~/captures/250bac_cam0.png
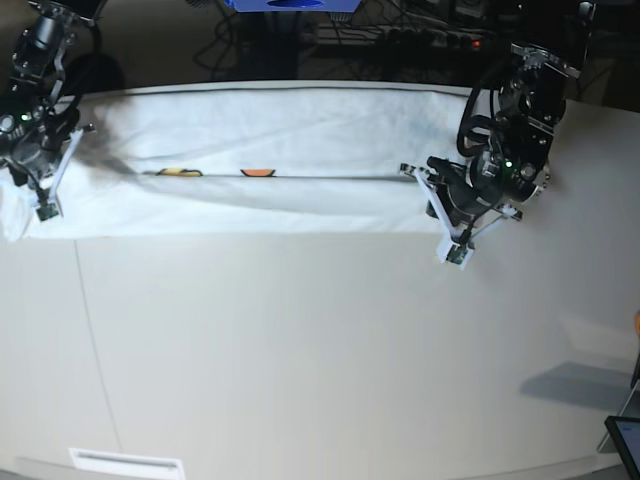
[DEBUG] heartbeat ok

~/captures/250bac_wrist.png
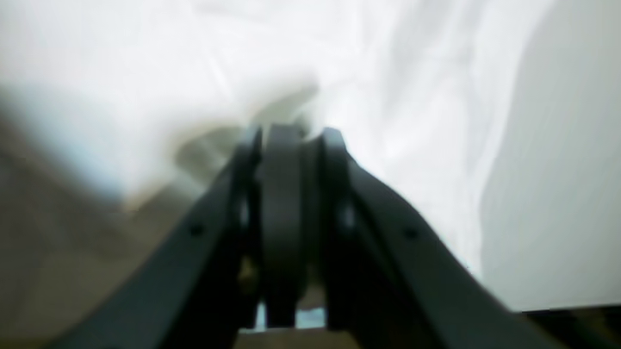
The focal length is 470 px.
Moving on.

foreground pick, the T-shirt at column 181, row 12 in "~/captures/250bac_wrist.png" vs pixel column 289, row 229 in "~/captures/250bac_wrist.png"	Pixel column 289, row 229 in "~/captures/250bac_wrist.png"
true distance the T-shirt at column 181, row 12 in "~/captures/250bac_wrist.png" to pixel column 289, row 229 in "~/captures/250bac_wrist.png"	0.088 m
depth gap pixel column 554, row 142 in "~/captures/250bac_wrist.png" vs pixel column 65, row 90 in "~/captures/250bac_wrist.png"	0.099 m
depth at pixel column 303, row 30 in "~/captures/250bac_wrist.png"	0.162 m
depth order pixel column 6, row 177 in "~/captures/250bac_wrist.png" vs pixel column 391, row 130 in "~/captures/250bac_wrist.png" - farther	Pixel column 391, row 130 in "~/captures/250bac_wrist.png"
